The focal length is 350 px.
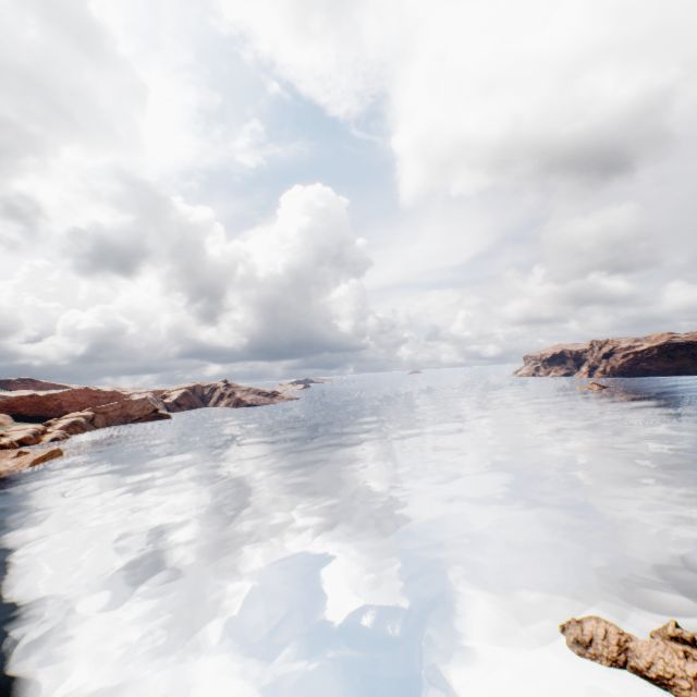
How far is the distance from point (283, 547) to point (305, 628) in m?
7.99

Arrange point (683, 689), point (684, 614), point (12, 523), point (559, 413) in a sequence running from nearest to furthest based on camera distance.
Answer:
1. point (683, 689)
2. point (684, 614)
3. point (12, 523)
4. point (559, 413)

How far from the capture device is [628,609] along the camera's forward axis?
1584 cm

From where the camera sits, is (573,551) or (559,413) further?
(559,413)

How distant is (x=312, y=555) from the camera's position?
22.4m

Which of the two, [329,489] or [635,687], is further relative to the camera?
[329,489]

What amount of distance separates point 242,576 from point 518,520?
19163 millimetres

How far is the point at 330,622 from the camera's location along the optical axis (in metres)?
16.5

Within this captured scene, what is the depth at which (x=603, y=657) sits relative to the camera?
1330 centimetres

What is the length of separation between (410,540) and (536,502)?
11754 mm

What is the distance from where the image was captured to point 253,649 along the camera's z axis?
49.7 feet

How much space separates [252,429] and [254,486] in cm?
3995

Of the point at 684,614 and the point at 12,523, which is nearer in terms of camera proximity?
the point at 684,614

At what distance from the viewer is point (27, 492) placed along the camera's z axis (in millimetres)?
41250

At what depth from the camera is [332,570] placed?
20.7m

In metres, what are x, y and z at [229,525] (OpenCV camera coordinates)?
(-9.57, 14.20, 27.97)

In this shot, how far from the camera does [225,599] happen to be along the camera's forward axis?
61.5 ft

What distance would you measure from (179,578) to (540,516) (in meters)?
24.7

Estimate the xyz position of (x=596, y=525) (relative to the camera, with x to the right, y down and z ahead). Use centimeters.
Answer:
(1675, 1197, 2356)

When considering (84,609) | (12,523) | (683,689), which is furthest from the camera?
(12,523)

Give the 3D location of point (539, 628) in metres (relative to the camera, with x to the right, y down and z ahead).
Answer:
(8.29, 12.16, 15.12)

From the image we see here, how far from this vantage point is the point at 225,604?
60.0 feet

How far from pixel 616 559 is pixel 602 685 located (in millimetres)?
9506
